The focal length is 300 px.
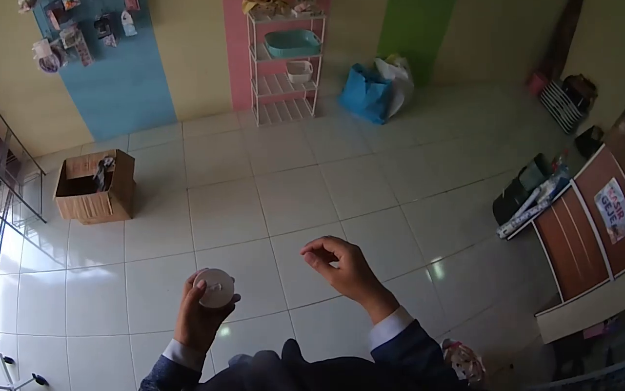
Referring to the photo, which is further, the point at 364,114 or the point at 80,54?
the point at 364,114

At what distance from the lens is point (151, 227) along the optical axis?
1457 mm

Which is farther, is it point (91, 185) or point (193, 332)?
point (91, 185)

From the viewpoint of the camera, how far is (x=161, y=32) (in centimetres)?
129.7

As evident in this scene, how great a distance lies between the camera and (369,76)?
78.21 inches

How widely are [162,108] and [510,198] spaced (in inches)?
92.73

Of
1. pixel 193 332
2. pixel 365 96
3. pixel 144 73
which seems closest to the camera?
pixel 193 332

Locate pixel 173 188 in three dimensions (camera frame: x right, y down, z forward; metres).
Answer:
(-0.806, -0.036, 1.614)

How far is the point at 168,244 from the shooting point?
1.423 metres

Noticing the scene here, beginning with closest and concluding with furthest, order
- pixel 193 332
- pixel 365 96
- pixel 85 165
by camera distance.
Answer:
pixel 193 332 < pixel 85 165 < pixel 365 96

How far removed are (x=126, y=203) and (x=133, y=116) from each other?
0.606m

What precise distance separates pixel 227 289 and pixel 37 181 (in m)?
1.922

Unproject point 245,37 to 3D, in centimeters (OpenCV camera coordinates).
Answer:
(-36.9, -94.2, 158.3)

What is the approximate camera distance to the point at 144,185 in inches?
62.03

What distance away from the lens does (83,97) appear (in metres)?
1.359

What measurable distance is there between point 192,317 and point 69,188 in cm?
139.0

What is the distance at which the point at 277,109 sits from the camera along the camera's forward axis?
6.694ft

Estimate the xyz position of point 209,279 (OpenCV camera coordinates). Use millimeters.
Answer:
(-147, 126, 412)

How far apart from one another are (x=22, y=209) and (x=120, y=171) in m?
0.934

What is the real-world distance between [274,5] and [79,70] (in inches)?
45.24

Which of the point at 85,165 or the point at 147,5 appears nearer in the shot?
the point at 147,5

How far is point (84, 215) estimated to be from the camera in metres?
1.170

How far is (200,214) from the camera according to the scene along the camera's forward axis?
1562 millimetres
